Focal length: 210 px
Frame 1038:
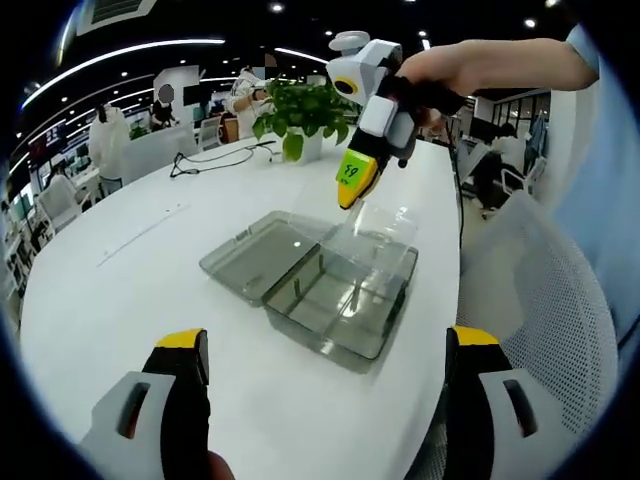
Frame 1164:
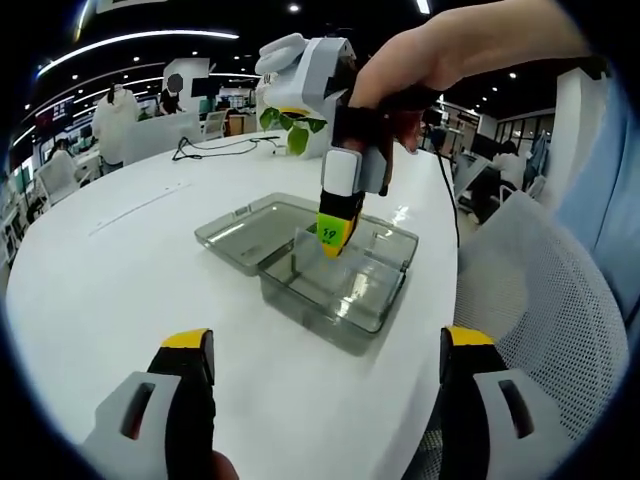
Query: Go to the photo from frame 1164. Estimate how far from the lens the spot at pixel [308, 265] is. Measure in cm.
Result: Roughly 23.9 centimetres
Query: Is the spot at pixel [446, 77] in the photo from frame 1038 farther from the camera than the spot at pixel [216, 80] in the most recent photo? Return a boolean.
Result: False
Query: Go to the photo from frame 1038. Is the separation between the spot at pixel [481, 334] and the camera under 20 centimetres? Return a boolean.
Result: True
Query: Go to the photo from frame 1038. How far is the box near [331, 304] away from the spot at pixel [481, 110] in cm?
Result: Roughly 585.4 centimetres
